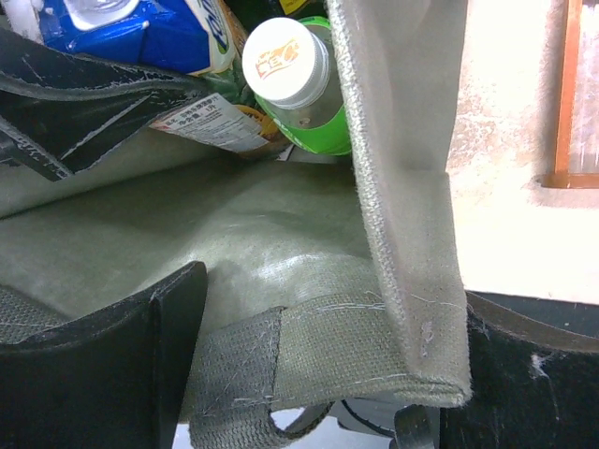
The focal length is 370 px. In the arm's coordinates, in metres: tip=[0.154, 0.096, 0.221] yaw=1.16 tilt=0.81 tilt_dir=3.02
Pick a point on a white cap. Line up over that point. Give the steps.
White cap: pixel (285, 58)
Going straight down, the gripper lands at: (302, 268)
Gap right in the picture ≈ -0.004 m
Gap up in the picture ≈ 0.079 m
Picture right, in the arm's axes = (cos(yaw), sin(yaw)) = (cos(1.16), sin(1.16)) = (0.399, 0.917)
Picture up, in the arm's axes = (-sin(yaw), cos(yaw)) = (-0.917, 0.399)
Move = gap right × picture right + gap up × picture up = -0.004 × (0.399, 0.917) + 0.079 × (-0.917, 0.399) = (-0.074, 0.028) m
New position = tip + move = (0.154, 0.096) + (-0.074, 0.028) = (0.080, 0.124) m
Length of the move = √((-0.074)² + 0.028²) = 0.079 m
Already lined up (within 0.02 m)? 0.079 ≥ 0.02, so no
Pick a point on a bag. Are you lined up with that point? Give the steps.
Bag: pixel (328, 311)
Going straight down, the gripper lands at: (302, 268)
Gap right in the picture ≈ 0.021 m
Gap up in the picture ≈ -0.001 m
Picture right, in the arm's axes = (cos(yaw), sin(yaw)) = (cos(1.16), sin(1.16)) = (0.399, 0.917)
Picture up, in the arm's axes = (-sin(yaw), cos(yaw)) = (-0.917, 0.399)
Move = gap right × picture right + gap up × picture up = 0.021 × (0.399, 0.917) + (-0.001) × (-0.917, 0.399) = (0.009, 0.019) m
New position = tip + move = (0.154, 0.096) + (0.009, 0.019) = (0.163, 0.115) m
Length of the move = √(0.009² + 0.019²) = 0.021 m
Lined up (within 0.02 m)? 0.021 ≥ 0.02, so no
